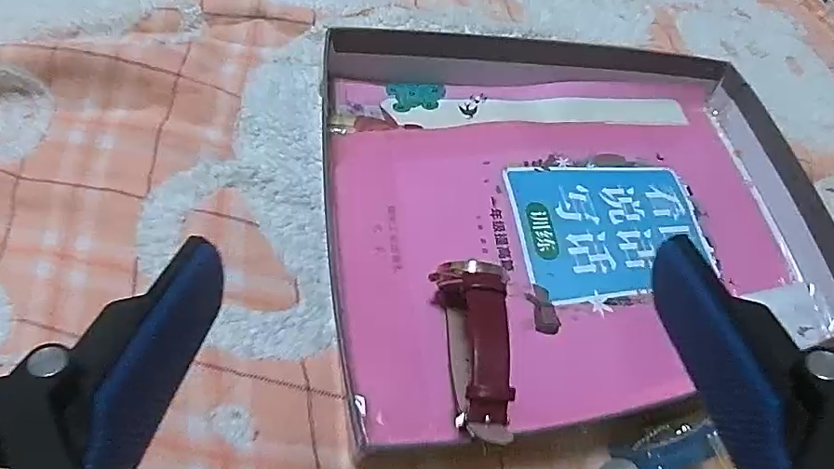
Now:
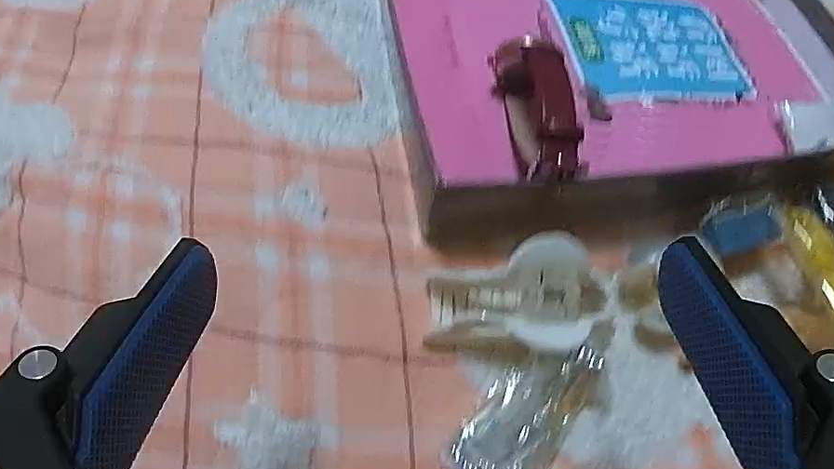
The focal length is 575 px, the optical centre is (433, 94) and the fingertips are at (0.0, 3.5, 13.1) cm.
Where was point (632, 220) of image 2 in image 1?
[565, 439]
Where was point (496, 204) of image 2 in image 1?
[423, 448]
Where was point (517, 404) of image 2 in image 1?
out of view
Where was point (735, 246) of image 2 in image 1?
[668, 465]
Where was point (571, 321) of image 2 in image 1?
out of view
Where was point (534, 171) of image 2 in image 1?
[461, 426]
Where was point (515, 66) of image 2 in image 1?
[456, 287]
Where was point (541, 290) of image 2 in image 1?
out of view
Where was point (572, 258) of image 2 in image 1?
out of view
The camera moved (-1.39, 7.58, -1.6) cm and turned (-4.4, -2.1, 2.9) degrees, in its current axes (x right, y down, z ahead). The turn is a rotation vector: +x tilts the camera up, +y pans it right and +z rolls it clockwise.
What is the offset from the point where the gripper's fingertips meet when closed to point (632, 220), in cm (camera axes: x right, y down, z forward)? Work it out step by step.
In image 1: (565, 439)
Lens distortion: too large to triangulate
Depth ≈ 23.9 cm
Right of the camera ≈ 8.8 cm
Down from the camera ≈ 5.6 cm
Offset = (right, down, depth) - fingertips = (8.8, 5.6, 23.9) - (0.0, 3.5, 13.1) = (8.8, 2.1, 10.8) cm
Between the fingers? no
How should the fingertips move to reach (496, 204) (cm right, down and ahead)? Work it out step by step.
In image 1: (423, 448)
Lens distortion: too large to triangulate
Depth ≈ 20.4 cm
Right of the camera = (x - centre x) * depth / focal length = (496 - 433) * 20.4 / 575 = 2.2 cm
Down from the camera = (y - centre y) * depth / focal length = (204 - 94) * 20.4 / 575 = 3.9 cm
Offset = (right, down, depth) - fingertips = (2.2, 3.9, 20.4) - (0.0, 3.5, 13.1) = (2.2, 0.4, 7.3) cm
Between the fingers? no
